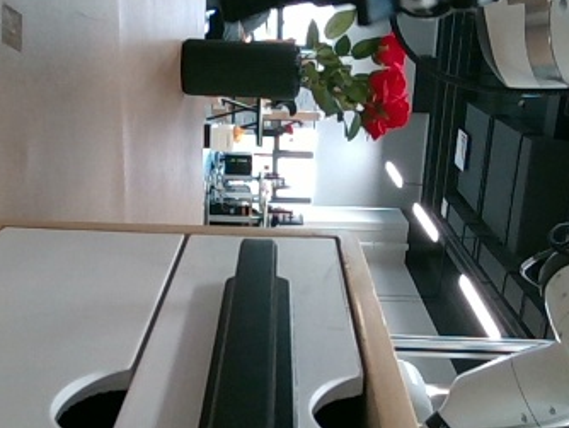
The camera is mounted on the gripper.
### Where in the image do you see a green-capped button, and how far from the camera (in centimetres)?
I can't answer that: there isn't a green-capped button in the photo.

### Where along the depth axis is the spot at pixel <283, 65>, counting from the camera?
105.7 centimeters

### Point to any bar, then give the depth in centimetres.
<241, 396>, 16.5 centimeters

